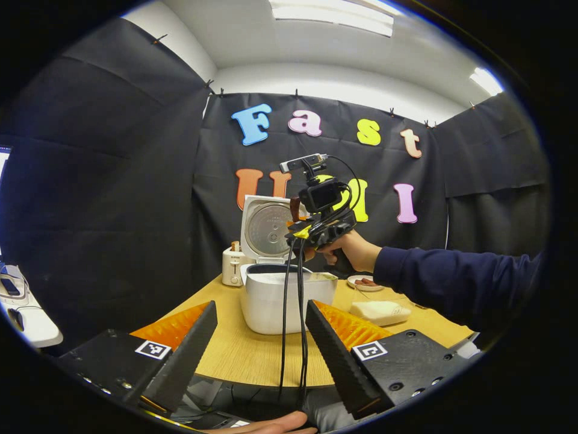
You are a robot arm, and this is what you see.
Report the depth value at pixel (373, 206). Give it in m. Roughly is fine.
1.11
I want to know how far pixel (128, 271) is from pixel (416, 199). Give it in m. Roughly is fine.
1.68
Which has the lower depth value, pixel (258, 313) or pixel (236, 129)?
pixel (258, 313)
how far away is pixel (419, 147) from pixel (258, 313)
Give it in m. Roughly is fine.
1.59
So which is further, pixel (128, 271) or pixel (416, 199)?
pixel (416, 199)
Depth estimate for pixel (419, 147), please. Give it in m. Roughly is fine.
1.15
